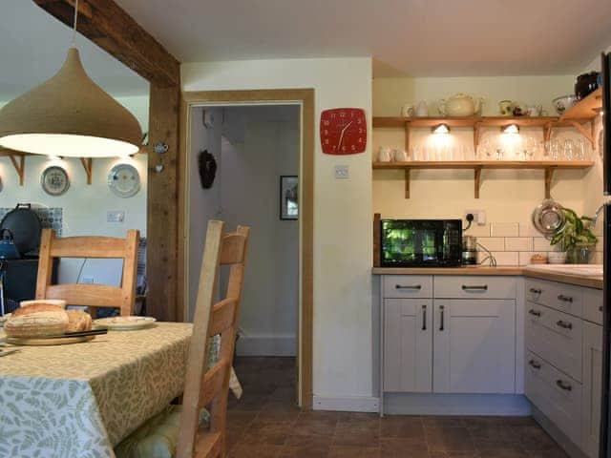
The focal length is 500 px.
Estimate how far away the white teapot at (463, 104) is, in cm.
328.7
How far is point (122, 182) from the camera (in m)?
4.312
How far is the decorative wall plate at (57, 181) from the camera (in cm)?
441.0
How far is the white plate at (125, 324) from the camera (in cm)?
168.8
